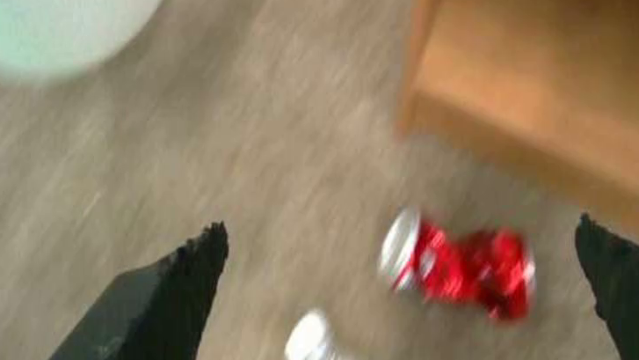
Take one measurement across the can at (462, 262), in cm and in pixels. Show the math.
True size ≈ 14.3 cm
Opposite edges: (384, 239), (534, 284)
Apparent size = √((534 - 384)² + (284 - 239)²) = 157 px
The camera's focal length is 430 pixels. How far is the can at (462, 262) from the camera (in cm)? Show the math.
Distance from the camera = focal length × true size / apparent size = 430 × 14.3 / 157 = 39.2 cm
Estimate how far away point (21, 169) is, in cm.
40.1
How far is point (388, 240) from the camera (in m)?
0.39
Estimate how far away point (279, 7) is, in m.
0.46
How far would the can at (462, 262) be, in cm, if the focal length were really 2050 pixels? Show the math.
Distance from the camera = focal length × true size / apparent size = 2050 × 14.3 / 157 = 186.7 cm
